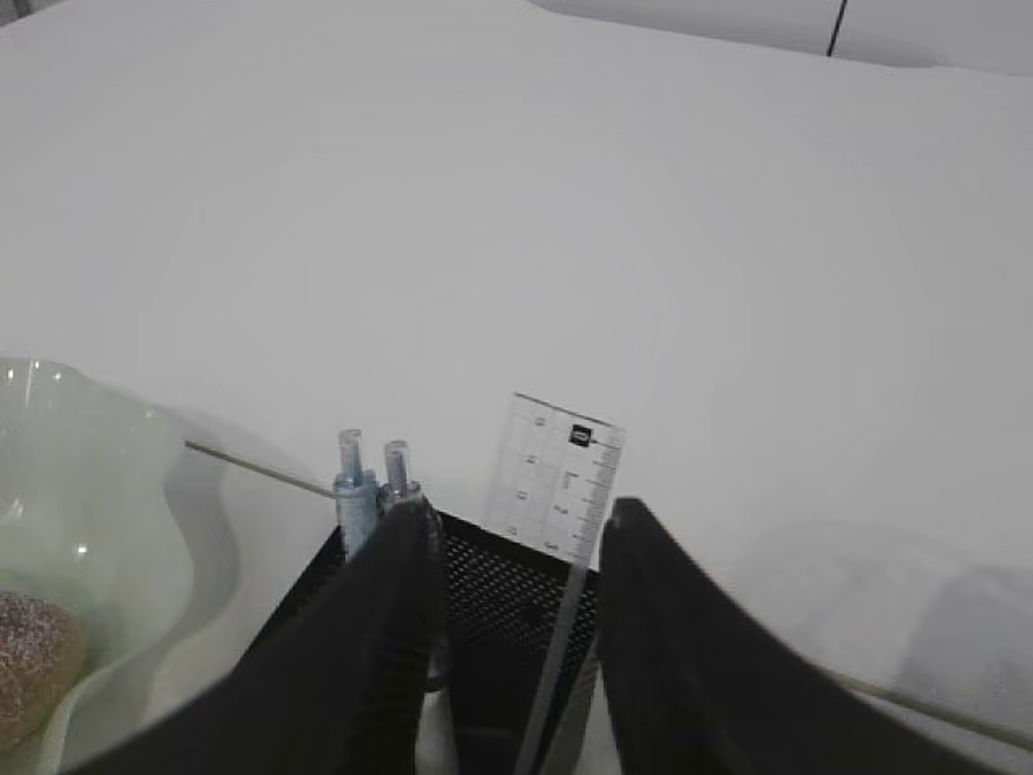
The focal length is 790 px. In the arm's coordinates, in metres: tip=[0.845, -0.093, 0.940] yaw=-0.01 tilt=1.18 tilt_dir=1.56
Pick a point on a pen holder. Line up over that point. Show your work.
Pen holder: pixel (486, 620)
Spot straight below the gripper: (503, 764)
Error right in the image ≈ -0.005 m
Error up in the image ≈ 0.027 m
Image right, in the arm's axes = (cos(yaw), sin(yaw)) = (cos(-0.01), sin(-0.01)) = (1.000, -0.010)
Image up, in the arm's axes = (-sin(yaw), cos(yaw)) = (0.010, 1.000)
Move = error right × image right + error up × image up = -0.005 × (1.000, -0.010) + 0.027 × (0.010, 1.000) = (-0.005, 0.027) m
Target = tip + move = (0.845, -0.093) + (-0.005, 0.027) = (0.840, -0.066) m
Length of the move = √((-0.005)² + 0.027²) = 0.027 m
Lined up already (within 0.02 m)? 0.027 ≥ 0.02, so no
